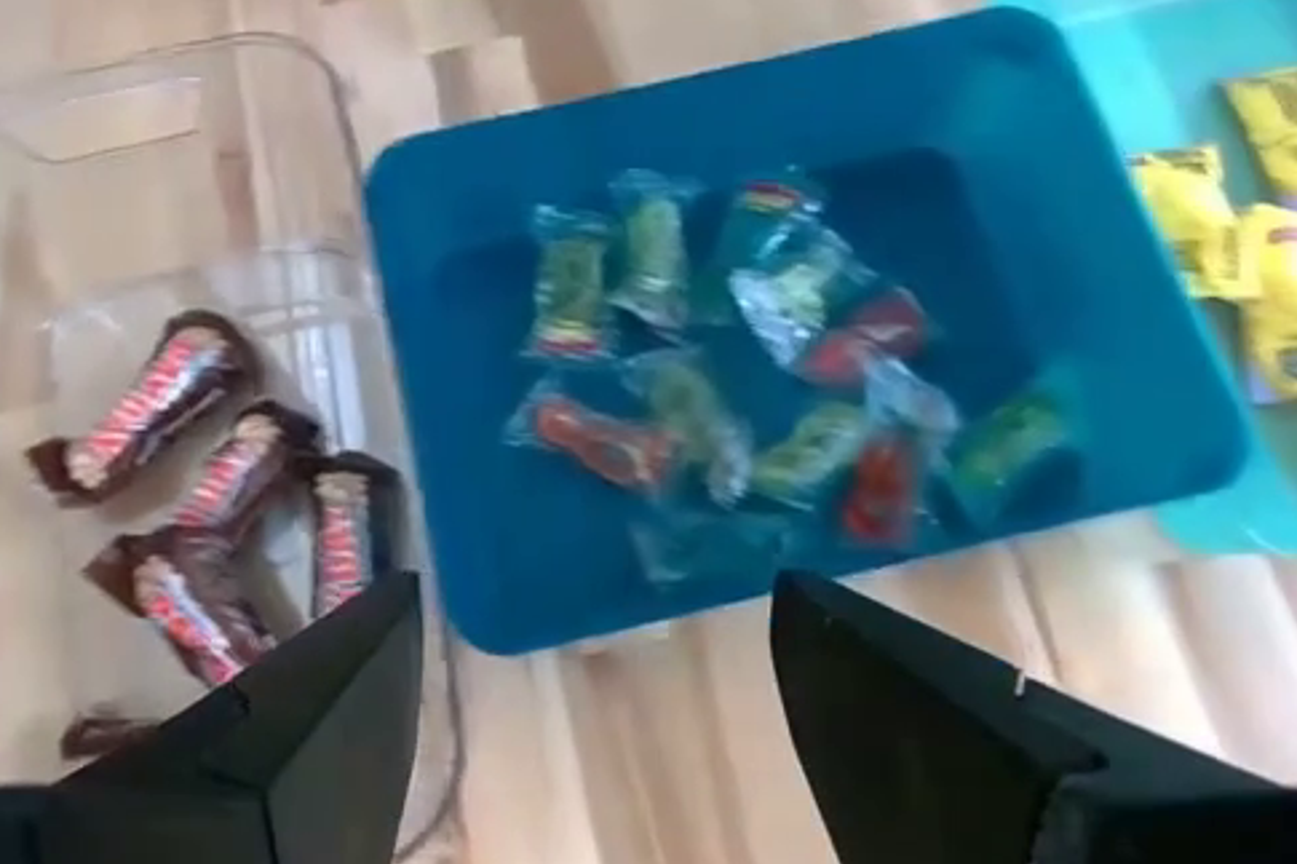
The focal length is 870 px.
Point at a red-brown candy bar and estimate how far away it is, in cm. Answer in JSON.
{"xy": [204, 362], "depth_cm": 33.5}
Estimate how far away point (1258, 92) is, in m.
0.36
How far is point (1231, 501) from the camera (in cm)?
27.4
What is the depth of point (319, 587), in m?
0.31
